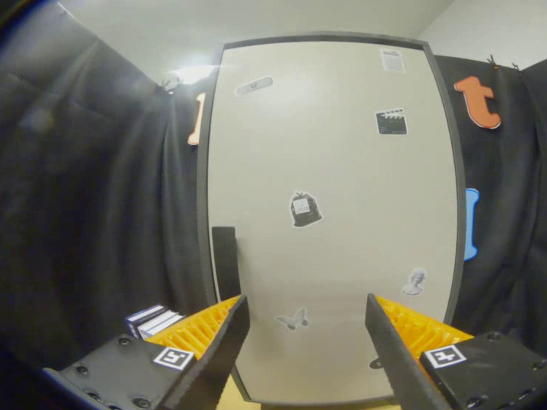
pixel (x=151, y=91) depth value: 39.2 in.
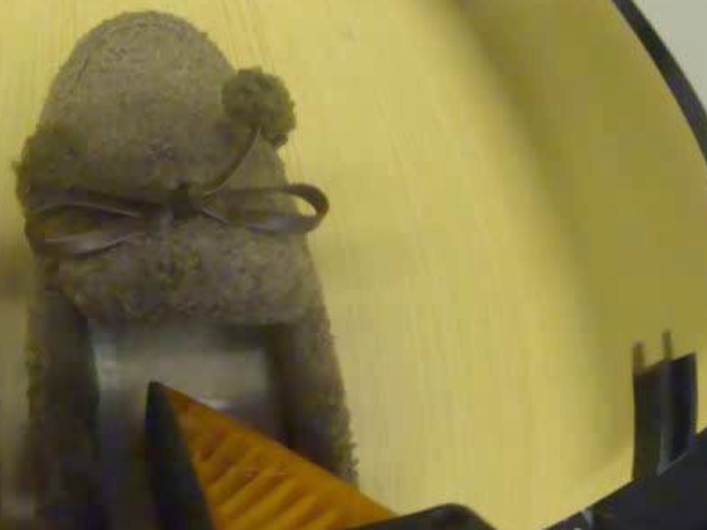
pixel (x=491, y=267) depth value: 10.5 in.
